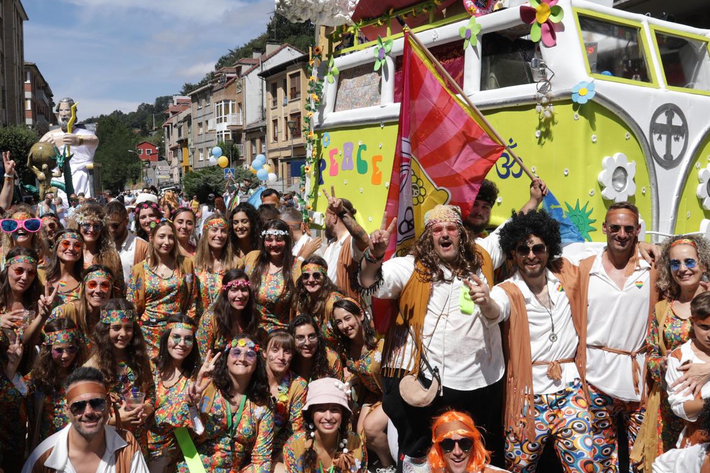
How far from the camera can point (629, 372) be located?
4105 millimetres

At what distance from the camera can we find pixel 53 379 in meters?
3.99

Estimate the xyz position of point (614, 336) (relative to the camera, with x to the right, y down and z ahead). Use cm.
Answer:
(147, 57, 416)

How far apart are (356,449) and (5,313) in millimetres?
2312

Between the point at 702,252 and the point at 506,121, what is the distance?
1818 millimetres

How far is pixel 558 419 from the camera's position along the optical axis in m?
4.08

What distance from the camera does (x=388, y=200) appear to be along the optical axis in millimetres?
4896

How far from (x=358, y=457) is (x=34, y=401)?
75.2 inches

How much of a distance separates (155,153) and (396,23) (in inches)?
2971

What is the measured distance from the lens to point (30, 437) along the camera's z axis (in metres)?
4.07

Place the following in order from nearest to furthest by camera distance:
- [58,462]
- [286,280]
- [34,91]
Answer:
[58,462] → [286,280] → [34,91]

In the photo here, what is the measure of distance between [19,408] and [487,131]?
3.23 meters

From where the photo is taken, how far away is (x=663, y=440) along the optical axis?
3.98 metres

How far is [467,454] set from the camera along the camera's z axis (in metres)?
3.31

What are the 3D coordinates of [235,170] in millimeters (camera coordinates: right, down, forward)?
(-6612, -3610, 38852)

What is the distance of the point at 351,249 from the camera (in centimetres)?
551

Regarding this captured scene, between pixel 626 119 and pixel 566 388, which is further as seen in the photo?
pixel 626 119

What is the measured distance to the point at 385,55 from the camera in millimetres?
6882

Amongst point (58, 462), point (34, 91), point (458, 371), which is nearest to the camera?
point (58, 462)

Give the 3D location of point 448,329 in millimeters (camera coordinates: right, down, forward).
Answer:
(511, 513, 3955)

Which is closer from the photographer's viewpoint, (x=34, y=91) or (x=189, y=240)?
(x=189, y=240)

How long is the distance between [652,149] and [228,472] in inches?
152
